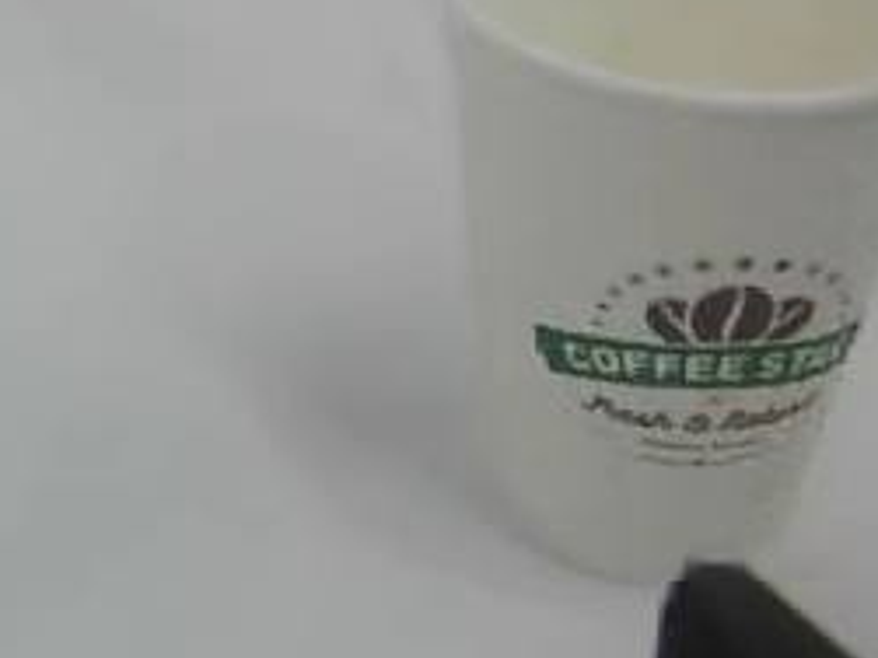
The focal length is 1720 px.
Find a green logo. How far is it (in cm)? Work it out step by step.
Position in the image: (697, 358)
Endpoints: (560, 378), (853, 348)
Apparent size = sqrt((853 - 560)**2 + (378 - 348)**2) = 295 px
Physical size ~ 4.8 cm
Depth = focal length * physical size / apparent size = 1720 * 4.8 / 295 = 28.0 cm
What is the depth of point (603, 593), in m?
0.317
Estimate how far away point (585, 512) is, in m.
0.312
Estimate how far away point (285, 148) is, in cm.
44.1
